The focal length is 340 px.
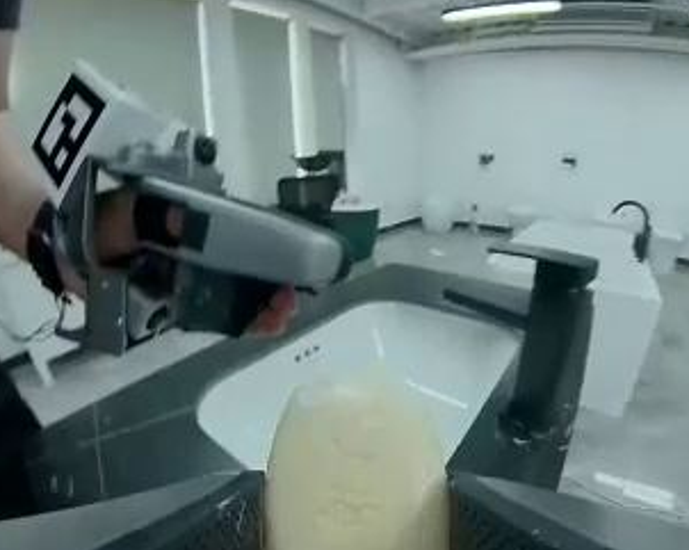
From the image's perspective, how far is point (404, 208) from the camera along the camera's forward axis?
16.533 ft

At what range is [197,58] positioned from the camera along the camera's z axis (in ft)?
8.29

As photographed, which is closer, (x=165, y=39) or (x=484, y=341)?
(x=484, y=341)

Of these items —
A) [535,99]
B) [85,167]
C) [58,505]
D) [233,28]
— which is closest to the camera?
[85,167]

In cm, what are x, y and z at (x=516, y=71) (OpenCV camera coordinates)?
(209.6, -254.6, 371.6)

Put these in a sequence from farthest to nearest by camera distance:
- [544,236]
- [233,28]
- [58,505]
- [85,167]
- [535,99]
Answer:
[535,99]
[233,28]
[544,236]
[58,505]
[85,167]

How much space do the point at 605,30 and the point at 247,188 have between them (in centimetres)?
410.2

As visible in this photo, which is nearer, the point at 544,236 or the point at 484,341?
the point at 484,341

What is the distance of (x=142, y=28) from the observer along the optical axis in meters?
2.16

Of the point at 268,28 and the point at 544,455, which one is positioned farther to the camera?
the point at 268,28

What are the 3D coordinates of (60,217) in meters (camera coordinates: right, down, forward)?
(-0.144, -0.032, 0.147)

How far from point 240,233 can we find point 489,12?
401.9 centimetres

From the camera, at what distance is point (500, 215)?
4505 millimetres

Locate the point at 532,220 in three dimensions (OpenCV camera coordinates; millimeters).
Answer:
(2318, -709, 3946)

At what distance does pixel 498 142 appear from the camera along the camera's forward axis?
4.18m

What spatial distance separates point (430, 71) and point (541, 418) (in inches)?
204.48

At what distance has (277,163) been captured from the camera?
338.8cm

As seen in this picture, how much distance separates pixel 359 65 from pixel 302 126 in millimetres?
1200

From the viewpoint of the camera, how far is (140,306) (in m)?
0.16

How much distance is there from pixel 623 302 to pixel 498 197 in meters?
3.66

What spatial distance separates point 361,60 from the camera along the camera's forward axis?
3.85 metres

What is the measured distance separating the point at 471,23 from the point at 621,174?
258.0cm

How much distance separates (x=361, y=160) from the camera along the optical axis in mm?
4213
